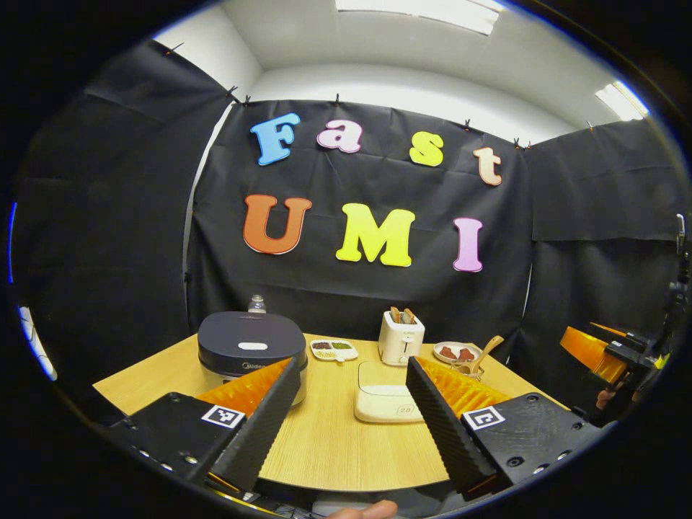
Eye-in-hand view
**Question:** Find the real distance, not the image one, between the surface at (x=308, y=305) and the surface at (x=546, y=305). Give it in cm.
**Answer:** Approx. 111.9 centimeters.

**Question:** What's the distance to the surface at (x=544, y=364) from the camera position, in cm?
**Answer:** Approx. 69.2 centimeters.

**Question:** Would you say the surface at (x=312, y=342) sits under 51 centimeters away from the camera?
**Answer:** No.

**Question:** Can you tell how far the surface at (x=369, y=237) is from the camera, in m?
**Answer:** Approx. 1.000 meters.

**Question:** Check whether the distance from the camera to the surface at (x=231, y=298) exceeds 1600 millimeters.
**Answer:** No.

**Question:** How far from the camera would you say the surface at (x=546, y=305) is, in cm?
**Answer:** Approx. 75.1 centimeters.

